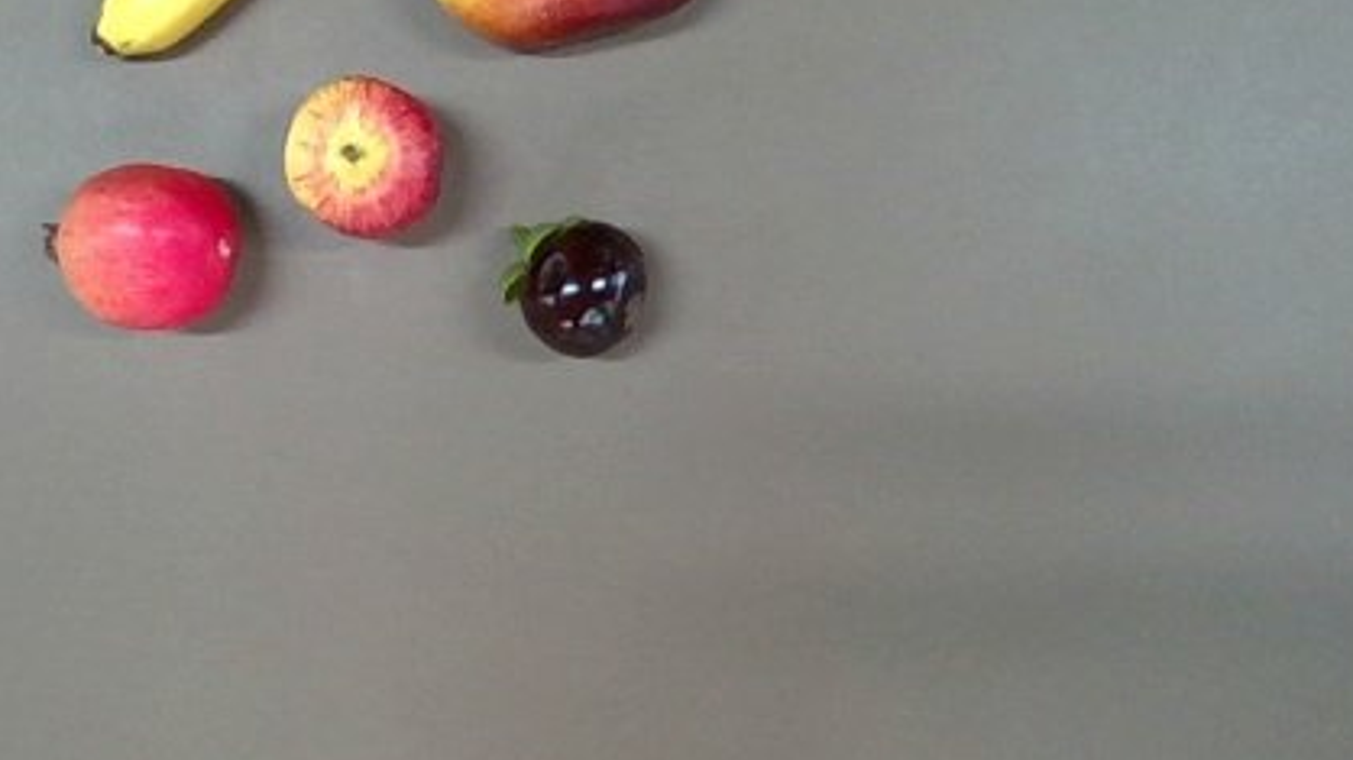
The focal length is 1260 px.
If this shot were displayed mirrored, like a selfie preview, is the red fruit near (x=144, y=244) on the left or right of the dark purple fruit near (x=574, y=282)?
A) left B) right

B

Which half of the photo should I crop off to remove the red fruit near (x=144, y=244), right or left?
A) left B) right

A

